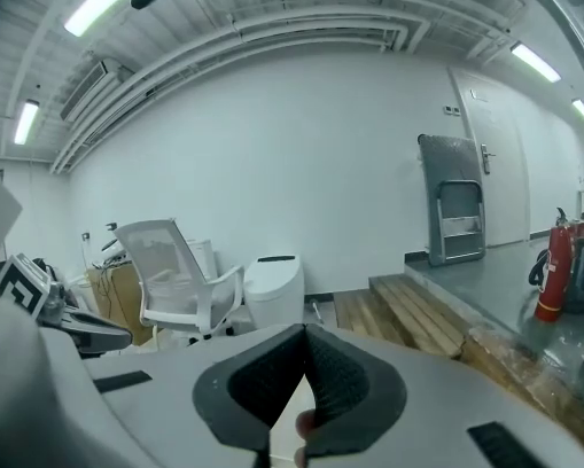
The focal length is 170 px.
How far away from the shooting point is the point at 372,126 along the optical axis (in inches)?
52.73

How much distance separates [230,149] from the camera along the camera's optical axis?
5.091 feet

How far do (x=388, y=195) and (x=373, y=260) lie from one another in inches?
23.75

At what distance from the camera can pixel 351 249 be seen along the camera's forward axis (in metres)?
1.48

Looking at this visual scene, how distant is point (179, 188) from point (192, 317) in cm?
151.0

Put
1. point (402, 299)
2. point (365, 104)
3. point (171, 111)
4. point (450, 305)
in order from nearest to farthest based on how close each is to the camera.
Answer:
point (450, 305), point (402, 299), point (365, 104), point (171, 111)

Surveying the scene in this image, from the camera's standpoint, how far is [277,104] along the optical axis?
1.44 meters

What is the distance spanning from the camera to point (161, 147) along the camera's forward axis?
1681 mm

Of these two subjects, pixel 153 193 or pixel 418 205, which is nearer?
pixel 418 205

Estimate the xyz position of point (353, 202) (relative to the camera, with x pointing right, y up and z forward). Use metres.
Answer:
(0.534, 0.276, 1.435)

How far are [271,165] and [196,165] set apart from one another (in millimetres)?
807

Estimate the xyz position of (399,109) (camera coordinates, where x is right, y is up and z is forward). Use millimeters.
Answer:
(1003, 1198, 1273)

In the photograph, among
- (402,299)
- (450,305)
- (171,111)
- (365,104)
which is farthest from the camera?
(171,111)

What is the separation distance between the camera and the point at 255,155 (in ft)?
4.99

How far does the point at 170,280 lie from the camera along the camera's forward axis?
2.403ft

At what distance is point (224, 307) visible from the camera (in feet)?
2.82

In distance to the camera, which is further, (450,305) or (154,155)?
(154,155)

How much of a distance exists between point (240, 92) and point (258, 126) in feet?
1.64

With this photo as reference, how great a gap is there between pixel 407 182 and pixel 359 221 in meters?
0.58

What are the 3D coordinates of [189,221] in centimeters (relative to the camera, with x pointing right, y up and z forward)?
(-107.0, 12.9, 169.4)

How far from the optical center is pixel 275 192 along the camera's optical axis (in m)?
1.53

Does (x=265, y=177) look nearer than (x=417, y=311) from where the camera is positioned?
No

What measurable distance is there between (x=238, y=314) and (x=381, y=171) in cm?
186.1
